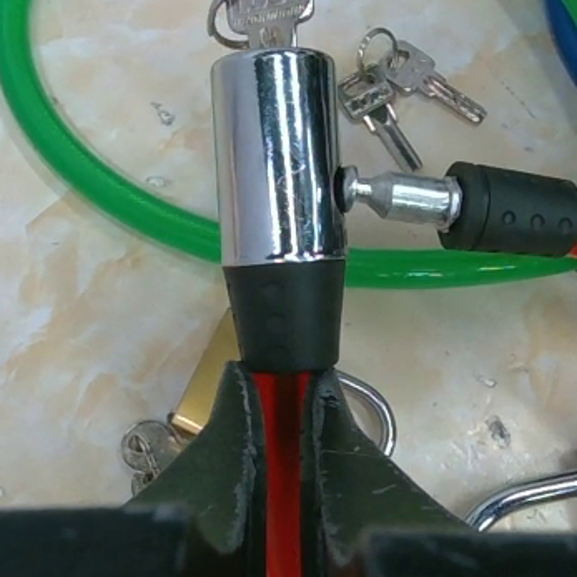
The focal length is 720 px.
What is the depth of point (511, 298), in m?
0.223
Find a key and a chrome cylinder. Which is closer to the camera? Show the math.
Key: pixel (408, 67), depth ~ 24.8 cm
Chrome cylinder: pixel (270, 83), depth ~ 13.1 cm
Comparison: 13.1 < 24.8
Closer: chrome cylinder
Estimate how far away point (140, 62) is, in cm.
24.5
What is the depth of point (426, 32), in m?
0.258
